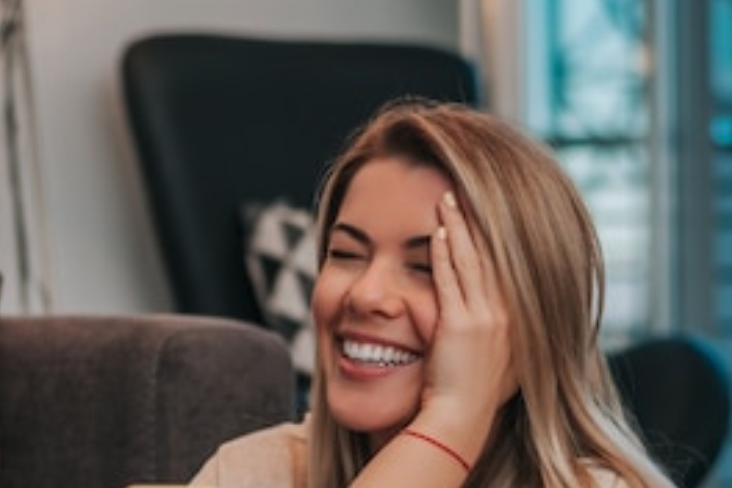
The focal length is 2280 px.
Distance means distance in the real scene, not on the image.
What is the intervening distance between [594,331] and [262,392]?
574 millimetres

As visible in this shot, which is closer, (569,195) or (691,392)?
(569,195)

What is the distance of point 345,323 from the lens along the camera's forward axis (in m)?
1.54

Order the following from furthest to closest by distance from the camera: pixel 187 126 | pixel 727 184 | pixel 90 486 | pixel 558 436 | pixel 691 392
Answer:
1. pixel 727 184
2. pixel 187 126
3. pixel 691 392
4. pixel 90 486
5. pixel 558 436

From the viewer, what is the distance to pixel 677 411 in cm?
272

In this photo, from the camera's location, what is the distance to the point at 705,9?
165 inches

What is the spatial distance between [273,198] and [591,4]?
86 cm

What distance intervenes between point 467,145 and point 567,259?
101mm

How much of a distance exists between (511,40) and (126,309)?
30.4 inches

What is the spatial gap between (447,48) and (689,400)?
1385 millimetres

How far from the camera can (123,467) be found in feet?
6.51

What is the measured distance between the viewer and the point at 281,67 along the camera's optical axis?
3451 mm

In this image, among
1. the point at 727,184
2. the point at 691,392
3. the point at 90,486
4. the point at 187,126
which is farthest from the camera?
the point at 727,184

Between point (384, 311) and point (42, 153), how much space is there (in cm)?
207

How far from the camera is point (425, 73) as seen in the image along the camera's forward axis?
3.59 metres

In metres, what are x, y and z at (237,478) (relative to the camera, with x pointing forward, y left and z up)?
(1.63, 0.09, -0.17)

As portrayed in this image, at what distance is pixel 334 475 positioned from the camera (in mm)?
1600

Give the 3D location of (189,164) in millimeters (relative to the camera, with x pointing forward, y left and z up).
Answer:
(3314, 256, 115)

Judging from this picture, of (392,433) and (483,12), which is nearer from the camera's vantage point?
(392,433)

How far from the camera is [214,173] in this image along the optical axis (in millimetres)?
3332

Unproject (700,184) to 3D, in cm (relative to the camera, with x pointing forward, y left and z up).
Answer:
(413, -60, 11)

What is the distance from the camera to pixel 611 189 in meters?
3.92
